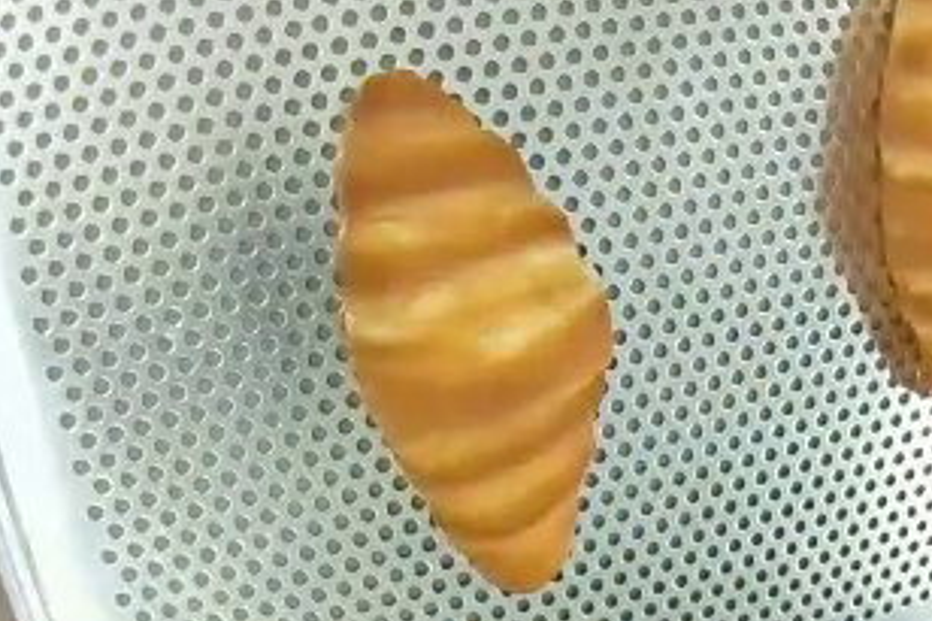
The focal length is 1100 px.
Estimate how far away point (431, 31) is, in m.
0.290
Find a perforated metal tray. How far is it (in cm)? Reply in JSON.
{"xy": [128, 46], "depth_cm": 26.5}
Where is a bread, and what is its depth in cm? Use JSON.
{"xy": [470, 295], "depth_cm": 26.5}
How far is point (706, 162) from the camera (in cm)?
32.3
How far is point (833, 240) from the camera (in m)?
0.339
